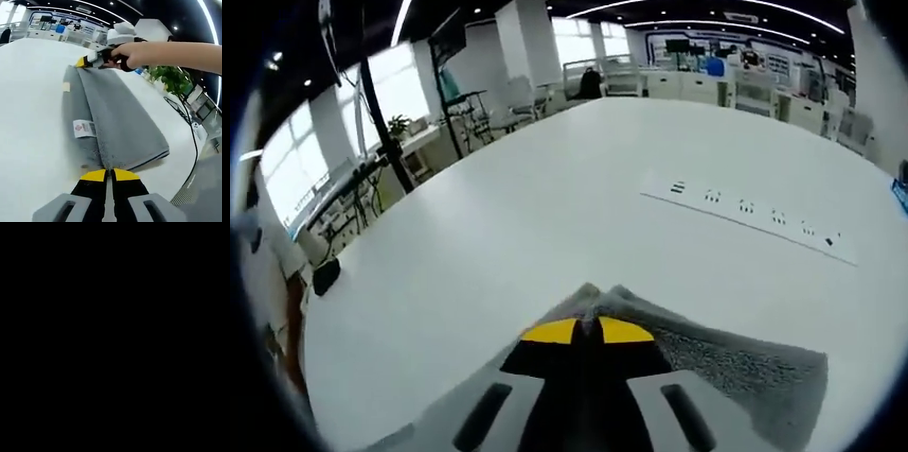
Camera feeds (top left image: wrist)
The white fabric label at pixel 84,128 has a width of 3 cm.
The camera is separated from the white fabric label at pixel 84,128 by 15 cm.
